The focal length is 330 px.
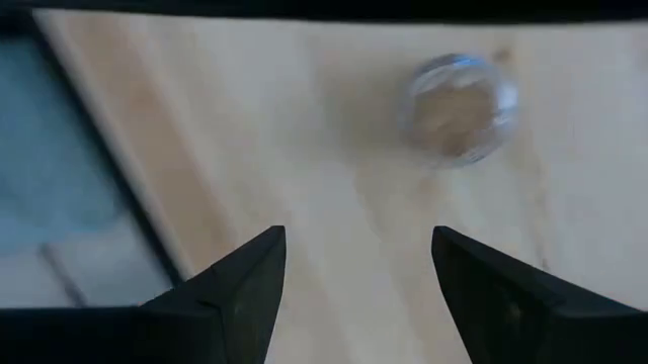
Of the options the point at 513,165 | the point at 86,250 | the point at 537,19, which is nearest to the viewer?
the point at 537,19

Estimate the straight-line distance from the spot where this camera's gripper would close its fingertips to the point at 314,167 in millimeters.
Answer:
88

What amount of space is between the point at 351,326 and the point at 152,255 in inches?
6.10

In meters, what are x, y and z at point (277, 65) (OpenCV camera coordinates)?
(-0.028, -0.064, 0.176)

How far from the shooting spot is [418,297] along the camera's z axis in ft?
0.660

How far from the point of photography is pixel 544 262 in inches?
6.94

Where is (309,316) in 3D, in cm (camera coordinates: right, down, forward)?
(-1.4, 9.2, 22.6)

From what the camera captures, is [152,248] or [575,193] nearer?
[575,193]

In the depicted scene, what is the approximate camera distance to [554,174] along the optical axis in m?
0.161

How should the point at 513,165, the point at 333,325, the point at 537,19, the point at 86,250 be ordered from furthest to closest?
the point at 86,250, the point at 333,325, the point at 513,165, the point at 537,19

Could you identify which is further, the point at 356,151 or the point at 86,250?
the point at 86,250

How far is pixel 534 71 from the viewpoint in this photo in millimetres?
149

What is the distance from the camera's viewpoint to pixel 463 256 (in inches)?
3.34

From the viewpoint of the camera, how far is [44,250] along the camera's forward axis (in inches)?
10.64

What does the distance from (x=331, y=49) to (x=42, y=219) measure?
26.6cm

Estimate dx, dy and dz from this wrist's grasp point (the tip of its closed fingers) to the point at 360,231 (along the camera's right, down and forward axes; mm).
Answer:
(8, 9, 87)

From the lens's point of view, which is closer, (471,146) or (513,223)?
(471,146)

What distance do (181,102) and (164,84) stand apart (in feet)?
0.048

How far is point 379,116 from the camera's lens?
17.2 centimetres

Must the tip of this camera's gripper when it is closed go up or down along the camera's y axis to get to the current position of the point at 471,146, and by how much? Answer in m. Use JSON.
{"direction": "up", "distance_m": 0.036}

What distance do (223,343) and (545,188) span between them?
0.168 metres

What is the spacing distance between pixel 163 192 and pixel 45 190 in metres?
0.108

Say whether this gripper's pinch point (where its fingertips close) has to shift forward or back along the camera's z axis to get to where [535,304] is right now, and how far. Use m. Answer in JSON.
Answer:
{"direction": "back", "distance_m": 0.049}

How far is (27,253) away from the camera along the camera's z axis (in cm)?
27.6

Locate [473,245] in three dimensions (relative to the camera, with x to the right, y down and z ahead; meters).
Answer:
(0.039, 0.016, 0.088)

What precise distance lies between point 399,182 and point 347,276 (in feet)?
0.233

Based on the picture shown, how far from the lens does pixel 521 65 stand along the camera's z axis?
0.150m
